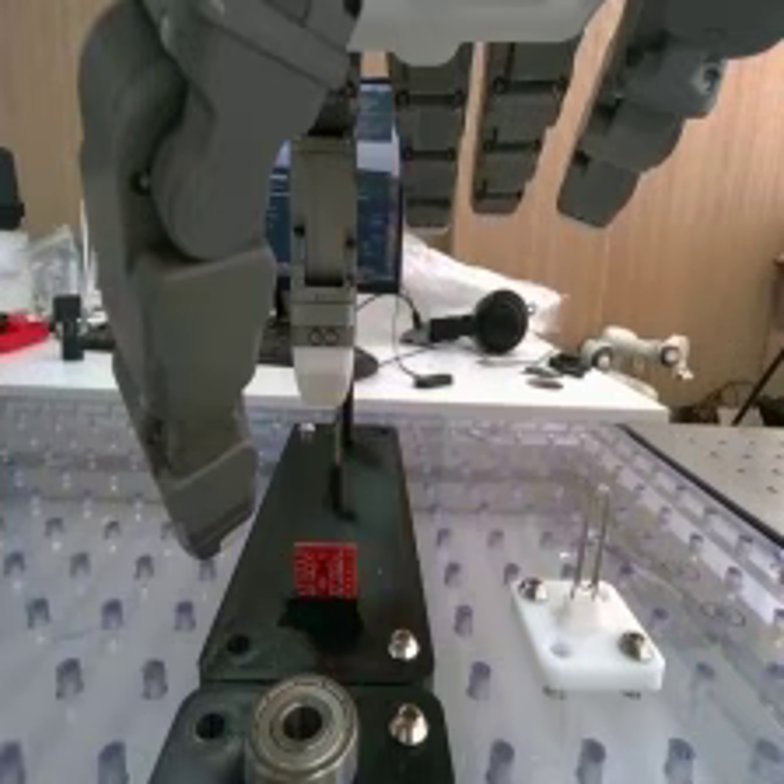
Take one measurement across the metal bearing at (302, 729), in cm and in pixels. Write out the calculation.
True size ~ 2.2 cm
Edges: (250, 729), (358, 729)
Apparent size = 358 - 250 = 108 px
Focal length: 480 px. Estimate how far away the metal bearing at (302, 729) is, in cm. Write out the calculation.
Distance from the camera = focal length * true size / apparent size = 480 * 2.2 / 108 = 9.8 cm
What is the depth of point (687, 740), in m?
0.13
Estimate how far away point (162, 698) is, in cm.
13.7
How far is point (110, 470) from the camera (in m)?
0.26
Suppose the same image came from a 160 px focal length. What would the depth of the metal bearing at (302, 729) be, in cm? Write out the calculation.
Distance from the camera = focal length * true size / apparent size = 160 * 2.2 / 108 = 3.3 cm
